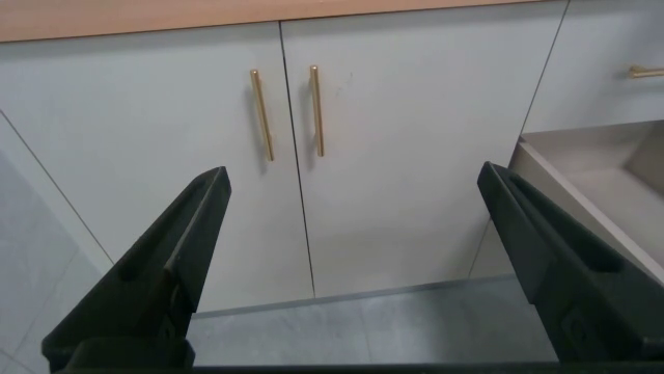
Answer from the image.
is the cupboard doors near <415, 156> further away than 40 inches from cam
No.

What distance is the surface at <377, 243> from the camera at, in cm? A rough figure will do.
74 centimeters.

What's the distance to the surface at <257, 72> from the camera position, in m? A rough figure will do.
0.44 meters.

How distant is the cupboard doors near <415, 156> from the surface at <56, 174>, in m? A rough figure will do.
0.57 meters.

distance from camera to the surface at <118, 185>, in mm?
546 millimeters.

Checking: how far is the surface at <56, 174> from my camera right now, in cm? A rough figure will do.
52 centimeters.

